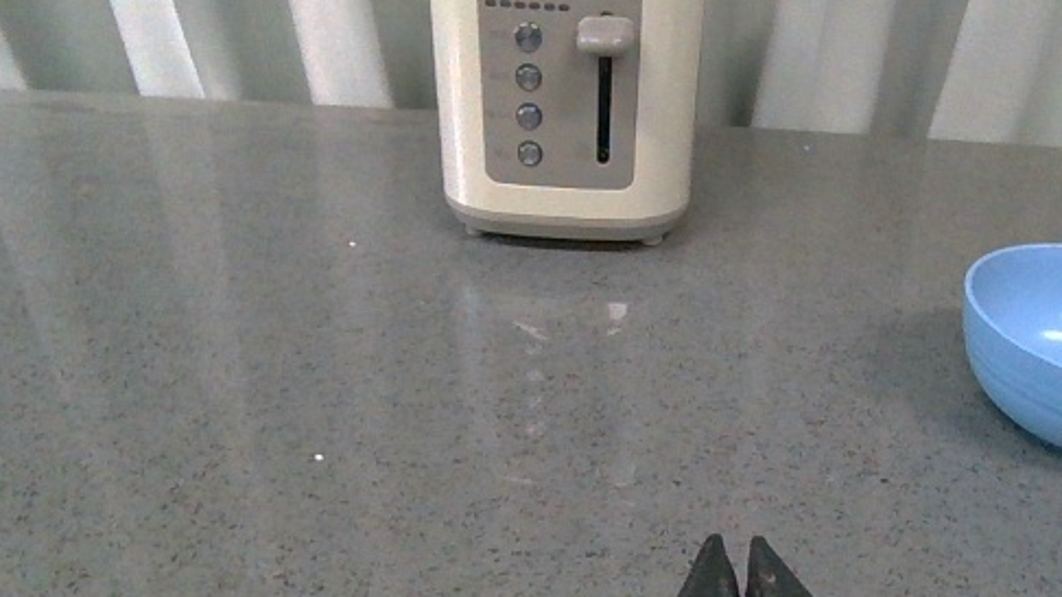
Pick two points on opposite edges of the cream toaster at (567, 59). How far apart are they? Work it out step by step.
True size ≈ 14.1 cm
Opposite edges: (436, 54), (698, 65)
Apparent size = √((698 - 436)² + (65 - 54)²) = 262 px
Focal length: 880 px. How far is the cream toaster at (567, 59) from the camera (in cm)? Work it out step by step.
Distance from the camera = focal length · true size / apparent size = 880 · 14.1 / 262 = 47.4 cm
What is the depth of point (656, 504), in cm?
33.3
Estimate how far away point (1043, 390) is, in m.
0.335
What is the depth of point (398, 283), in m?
0.486
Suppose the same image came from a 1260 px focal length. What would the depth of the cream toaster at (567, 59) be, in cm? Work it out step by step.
Distance from the camera = focal length · true size / apparent size = 1260 · 14.1 / 262 = 67.8 cm
